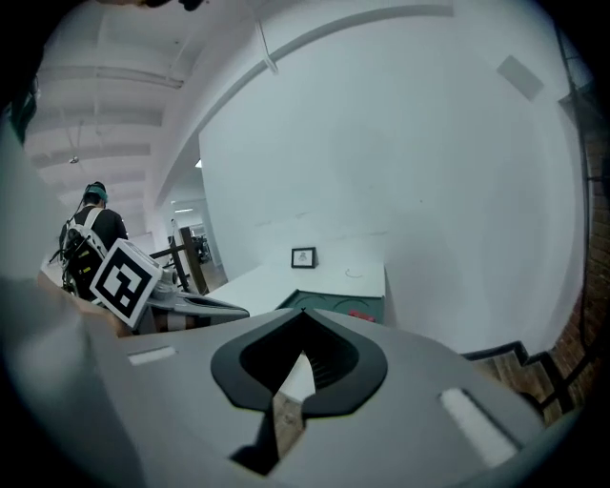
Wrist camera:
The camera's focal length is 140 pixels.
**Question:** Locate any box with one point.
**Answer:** 343,305

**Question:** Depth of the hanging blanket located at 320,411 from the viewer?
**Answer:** I can't spot any hanging blanket.

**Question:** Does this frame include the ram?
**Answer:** Nope.

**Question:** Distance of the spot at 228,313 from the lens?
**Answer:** The camera is 15.2 cm from the spot at 228,313.

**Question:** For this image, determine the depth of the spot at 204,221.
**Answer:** Roughly 350.7 cm.

